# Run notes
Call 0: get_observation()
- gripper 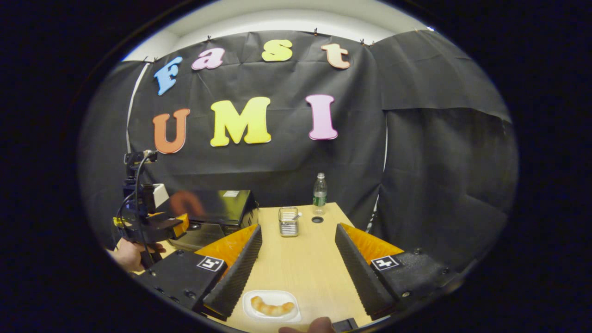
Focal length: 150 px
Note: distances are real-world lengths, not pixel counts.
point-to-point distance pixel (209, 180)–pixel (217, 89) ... 62 centimetres.
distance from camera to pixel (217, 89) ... 65 centimetres.
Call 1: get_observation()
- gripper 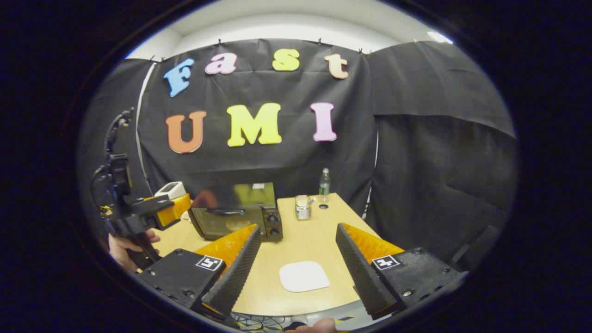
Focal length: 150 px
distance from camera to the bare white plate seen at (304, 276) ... 34 centimetres.
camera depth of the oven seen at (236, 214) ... 46 centimetres.
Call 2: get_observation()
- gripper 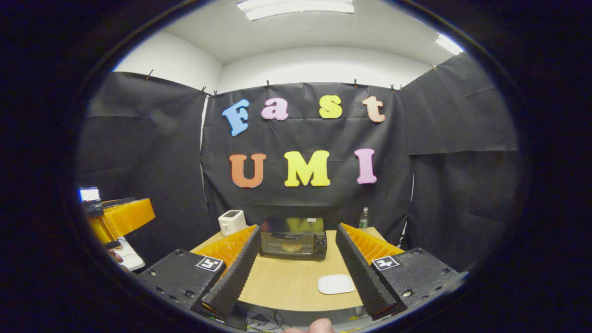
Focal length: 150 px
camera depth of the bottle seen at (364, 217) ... 87 centimetres.
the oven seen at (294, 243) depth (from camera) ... 62 centimetres.
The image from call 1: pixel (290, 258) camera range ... 44 centimetres.
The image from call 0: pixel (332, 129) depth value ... 82 centimetres.
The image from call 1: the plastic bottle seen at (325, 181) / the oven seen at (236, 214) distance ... 53 centimetres.
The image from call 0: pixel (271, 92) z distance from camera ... 74 centimetres.
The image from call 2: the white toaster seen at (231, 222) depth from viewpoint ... 78 centimetres.
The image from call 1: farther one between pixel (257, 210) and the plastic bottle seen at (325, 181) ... The plastic bottle seen at (325, 181).
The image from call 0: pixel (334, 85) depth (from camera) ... 77 centimetres.
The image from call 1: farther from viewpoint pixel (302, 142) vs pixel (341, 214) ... Pixel (302, 142).
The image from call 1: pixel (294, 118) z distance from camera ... 93 centimetres.
